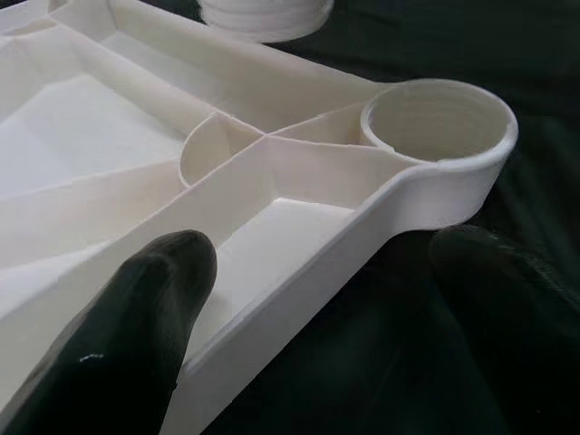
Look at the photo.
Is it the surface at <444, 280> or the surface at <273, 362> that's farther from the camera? the surface at <273, 362>
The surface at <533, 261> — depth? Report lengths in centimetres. 7.1 centimeters
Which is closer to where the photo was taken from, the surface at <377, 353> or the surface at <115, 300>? the surface at <115, 300>
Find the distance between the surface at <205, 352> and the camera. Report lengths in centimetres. 8.3 centimeters
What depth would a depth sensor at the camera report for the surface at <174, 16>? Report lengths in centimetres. 25.9 centimeters
